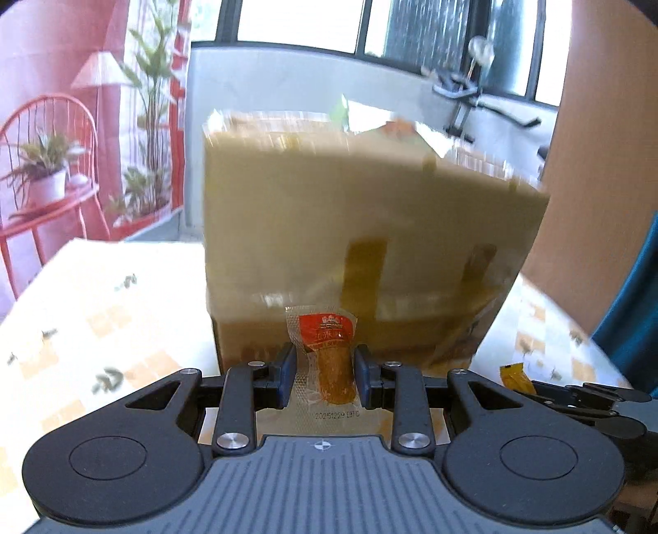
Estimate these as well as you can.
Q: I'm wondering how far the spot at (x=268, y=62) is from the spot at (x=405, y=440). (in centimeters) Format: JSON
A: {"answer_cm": 162.2}
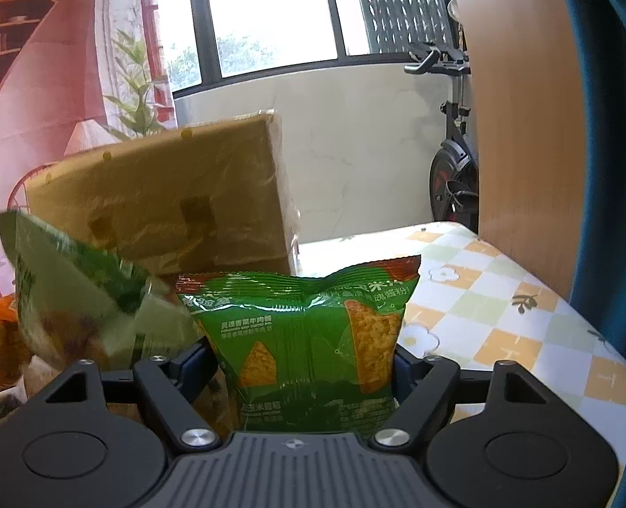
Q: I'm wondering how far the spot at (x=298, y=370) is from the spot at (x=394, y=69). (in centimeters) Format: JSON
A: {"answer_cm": 173.4}
